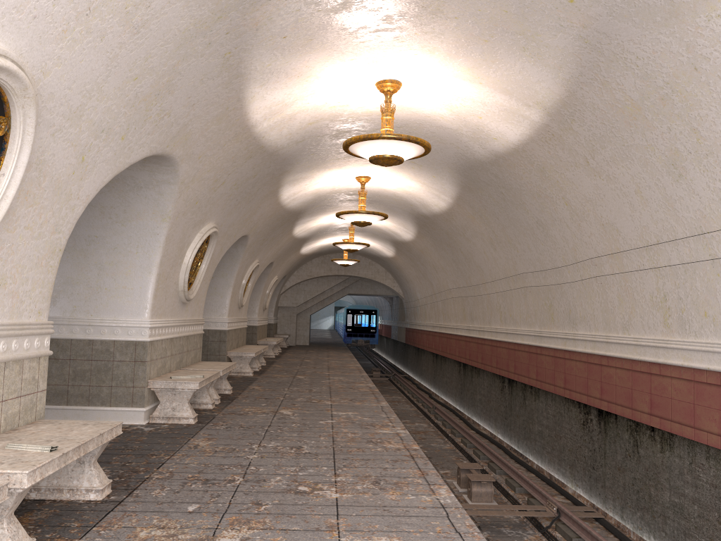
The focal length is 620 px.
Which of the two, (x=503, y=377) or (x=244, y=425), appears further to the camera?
(x=503, y=377)

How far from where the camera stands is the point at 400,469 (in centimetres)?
557

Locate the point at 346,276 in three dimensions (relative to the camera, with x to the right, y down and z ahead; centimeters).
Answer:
(-60, 26, 2707)

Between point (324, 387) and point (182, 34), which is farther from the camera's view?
point (324, 387)

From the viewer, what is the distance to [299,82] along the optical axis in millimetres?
6626

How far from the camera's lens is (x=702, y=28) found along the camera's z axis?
423 centimetres

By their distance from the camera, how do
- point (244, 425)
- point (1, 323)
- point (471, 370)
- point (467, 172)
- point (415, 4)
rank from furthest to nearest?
point (471, 370), point (467, 172), point (244, 425), point (415, 4), point (1, 323)

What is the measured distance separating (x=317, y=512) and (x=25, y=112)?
310cm

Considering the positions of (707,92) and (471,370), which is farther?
(471,370)

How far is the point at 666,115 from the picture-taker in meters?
5.17

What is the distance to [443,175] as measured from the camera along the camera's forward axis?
10.4 metres

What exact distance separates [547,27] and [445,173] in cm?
511

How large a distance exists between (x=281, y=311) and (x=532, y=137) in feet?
70.0

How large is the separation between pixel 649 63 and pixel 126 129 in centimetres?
414

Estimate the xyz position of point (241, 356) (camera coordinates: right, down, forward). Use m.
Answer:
(-2.56, 1.86, 13.48)

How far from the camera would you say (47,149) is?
4060 millimetres

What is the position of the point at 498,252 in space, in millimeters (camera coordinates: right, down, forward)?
(2522, -327, 11383)

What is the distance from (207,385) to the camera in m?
8.74

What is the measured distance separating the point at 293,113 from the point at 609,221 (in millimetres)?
3876

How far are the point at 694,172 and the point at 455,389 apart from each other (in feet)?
40.5

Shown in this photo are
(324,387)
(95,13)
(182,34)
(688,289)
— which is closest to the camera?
(95,13)

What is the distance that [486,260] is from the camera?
1233 cm

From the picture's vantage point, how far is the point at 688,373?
5993 millimetres
